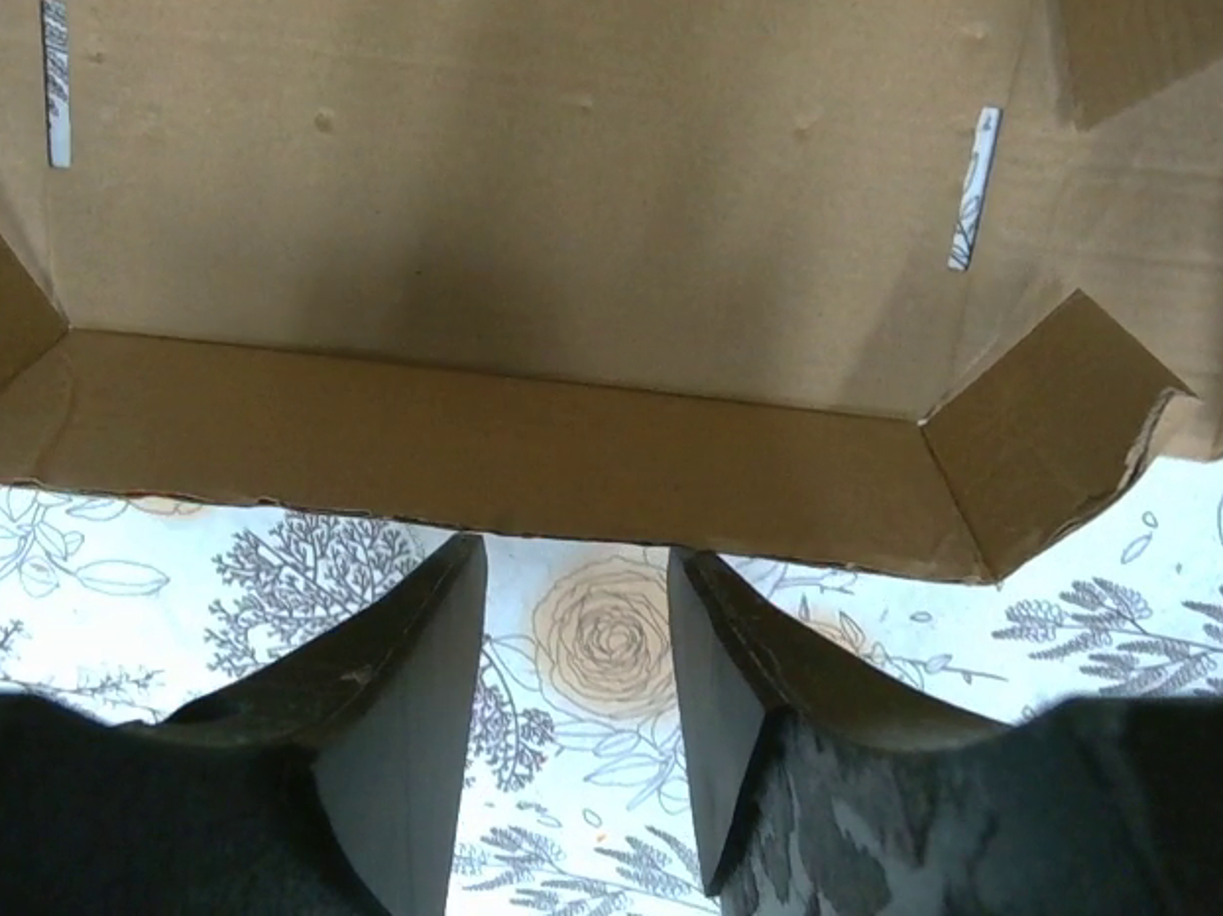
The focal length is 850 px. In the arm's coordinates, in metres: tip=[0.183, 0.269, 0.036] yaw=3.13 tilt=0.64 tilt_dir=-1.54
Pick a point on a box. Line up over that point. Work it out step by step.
Box: at (470, 258)
Going straight down, the gripper lands at: (582, 507)
Offset right in the image ~ -0.022 m
Offset up in the image ~ 0.051 m
Image right, in the arm's axes = (cos(yaw), sin(yaw)) = (cos(3.13), sin(3.13)) = (-1.000, 0.012)
Image up, in the arm's axes = (-sin(yaw), cos(yaw)) = (-0.012, -1.000)
Move = offset right * image right + offset up * image up = -0.022 * (-1.000, 0.012) + 0.051 * (-0.012, -1.000) = (0.021, -0.051) m
New position = tip + move = (0.183, 0.269) + (0.021, -0.051) = (0.204, 0.218) m
Distance to move = sqrt(0.021**2 + (-0.051)**2) = 0.055 m
Lined up before moving (within 0.02 m)? 0.055 >= 0.02, so no
